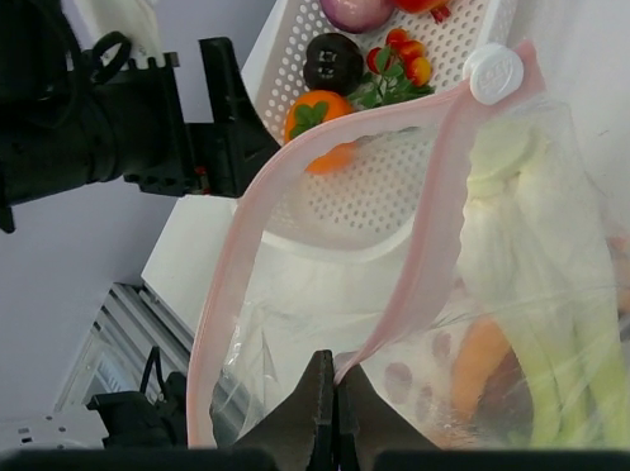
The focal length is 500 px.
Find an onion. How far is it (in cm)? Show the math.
Position in the image: (354, 10)
Opposite edges: (323, 10), (393, 10)
Apparent size = 393 − 323 = 70 px
Physical size ≈ 7.2 cm
Depth = focal length × physical size / apparent size = 500 × 7.2 / 70 = 51.4 cm
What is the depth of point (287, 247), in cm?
48.2
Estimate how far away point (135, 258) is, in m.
0.762
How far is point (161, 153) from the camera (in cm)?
33.4
